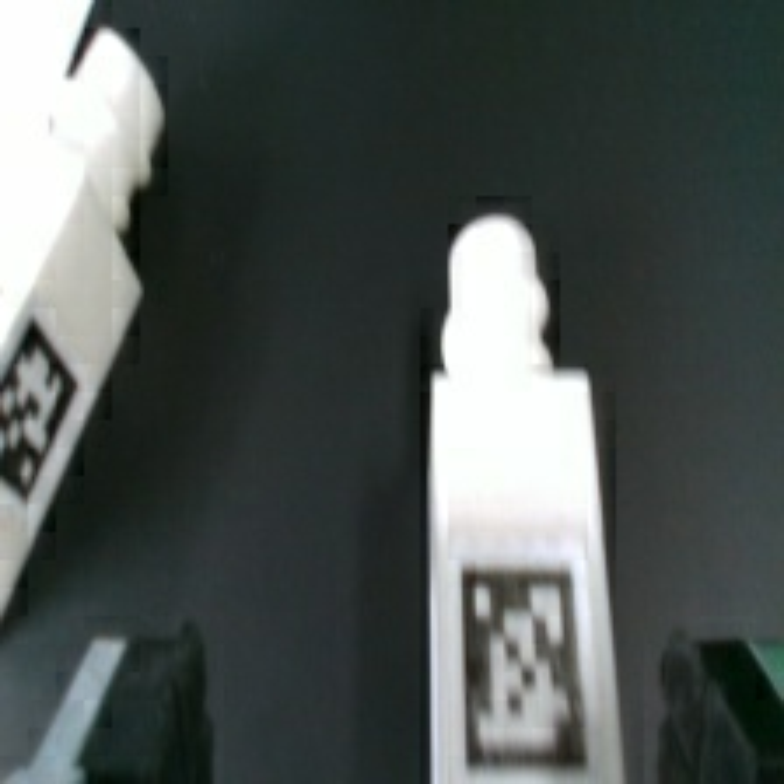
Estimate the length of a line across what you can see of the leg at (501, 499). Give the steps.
Physical size ≈ 3.1 cm
Opposite edges: (430, 500), (598, 498)
Size in pixels = √((598 − 430)² + (500 − 498)²) = 168 px
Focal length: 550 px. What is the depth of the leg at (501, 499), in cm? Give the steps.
Depth = focal length × physical size / size in pixels = 550 × 3.1 / 168 = 10.1 cm
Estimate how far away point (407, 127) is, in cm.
16.3
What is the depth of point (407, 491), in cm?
13.4
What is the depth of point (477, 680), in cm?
9.4
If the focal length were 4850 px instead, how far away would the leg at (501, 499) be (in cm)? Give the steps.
Depth = focal length × physical size / size in pixels = 4850 × 3.1 / 168 = 89.5 cm
